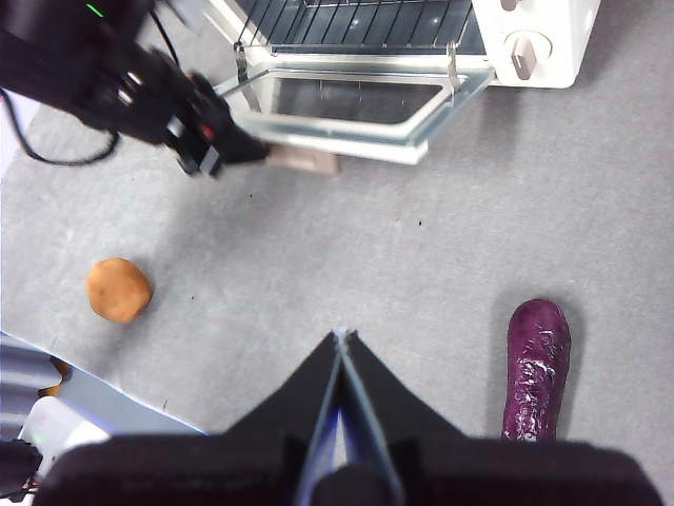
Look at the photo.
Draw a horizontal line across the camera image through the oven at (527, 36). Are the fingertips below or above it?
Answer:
below
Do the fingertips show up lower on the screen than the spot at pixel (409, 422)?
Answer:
no
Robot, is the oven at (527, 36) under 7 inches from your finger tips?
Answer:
no
